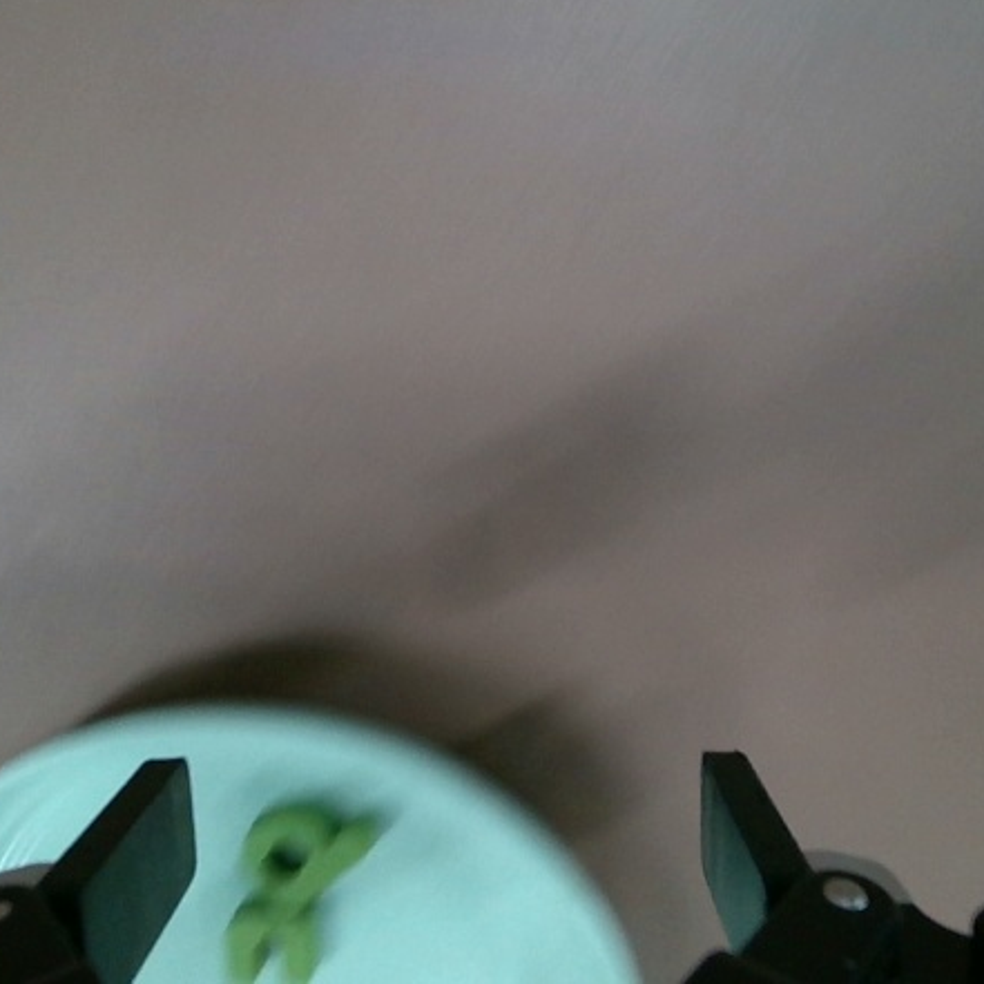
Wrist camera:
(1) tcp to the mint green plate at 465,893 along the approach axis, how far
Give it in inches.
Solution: Roughly 2.2in.
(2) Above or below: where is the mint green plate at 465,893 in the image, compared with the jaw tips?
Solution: Below.
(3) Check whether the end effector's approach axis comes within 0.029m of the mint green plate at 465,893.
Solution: No.
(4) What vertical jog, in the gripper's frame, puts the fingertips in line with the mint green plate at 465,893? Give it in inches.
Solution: 2.5in down.
